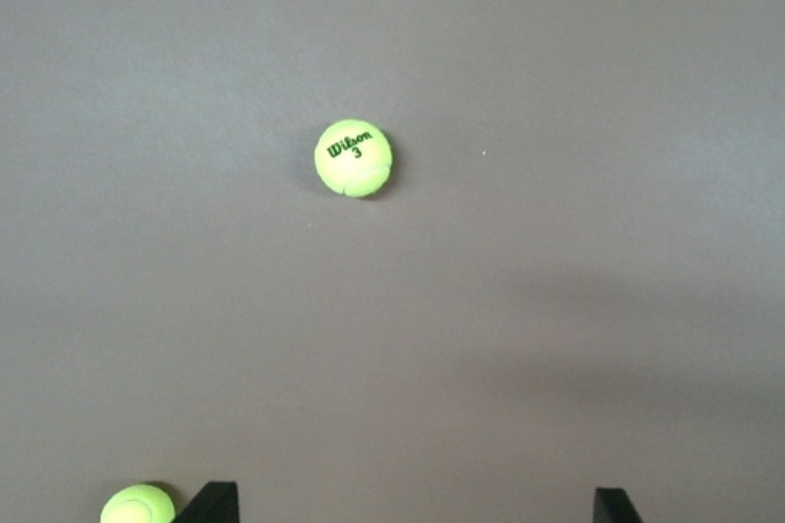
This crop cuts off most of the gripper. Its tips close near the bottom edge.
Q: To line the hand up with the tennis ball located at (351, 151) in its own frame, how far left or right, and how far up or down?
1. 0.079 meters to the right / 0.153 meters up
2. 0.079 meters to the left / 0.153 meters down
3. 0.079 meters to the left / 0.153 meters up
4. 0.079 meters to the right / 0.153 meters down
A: 3. 0.079 meters to the left / 0.153 meters up
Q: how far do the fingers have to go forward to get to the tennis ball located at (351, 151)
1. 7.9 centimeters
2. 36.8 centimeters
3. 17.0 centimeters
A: 2. 36.8 centimeters
